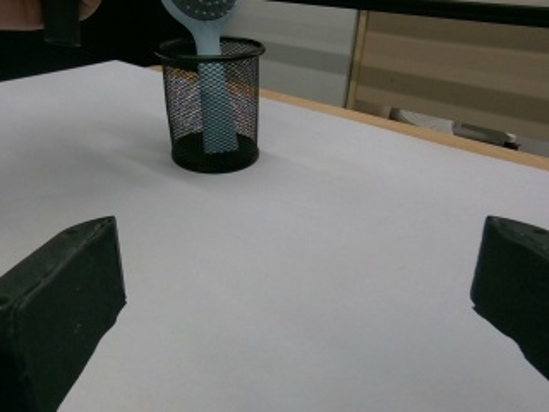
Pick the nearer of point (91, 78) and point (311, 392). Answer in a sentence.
Between point (91, 78) and point (311, 392), the one closer to the camera is point (311, 392).
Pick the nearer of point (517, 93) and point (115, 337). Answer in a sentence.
Between point (517, 93) and point (115, 337), the one closer to the camera is point (115, 337).
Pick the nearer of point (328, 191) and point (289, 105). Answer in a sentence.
Between point (328, 191) and point (289, 105), the one closer to the camera is point (328, 191).
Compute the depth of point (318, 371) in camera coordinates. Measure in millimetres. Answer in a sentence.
The distance between the lens and point (318, 371) is 173 millimeters.
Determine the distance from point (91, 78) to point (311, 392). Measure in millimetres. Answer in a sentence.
The distance separating point (91, 78) and point (311, 392) is roughly 571 millimeters.
